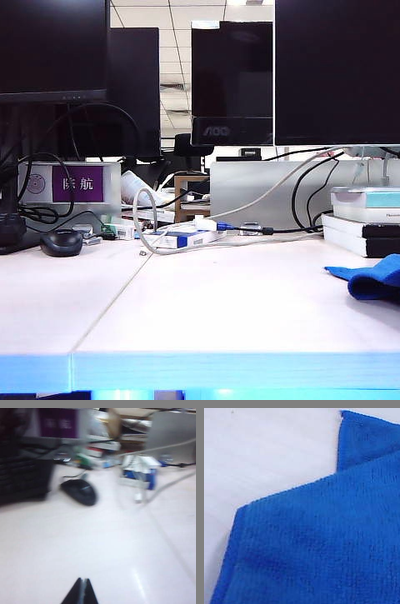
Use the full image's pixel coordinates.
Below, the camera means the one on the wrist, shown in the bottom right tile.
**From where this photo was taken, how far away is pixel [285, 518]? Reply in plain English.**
Looking through the camera, pixel [285, 518] is about 193 millimeters away.

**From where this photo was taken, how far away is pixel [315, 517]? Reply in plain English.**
Looking through the camera, pixel [315, 517] is about 197 millimeters away.

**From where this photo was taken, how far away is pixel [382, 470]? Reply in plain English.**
Looking through the camera, pixel [382, 470] is about 232 millimeters away.

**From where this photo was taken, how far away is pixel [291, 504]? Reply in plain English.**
Looking through the camera, pixel [291, 504] is about 201 millimeters away.

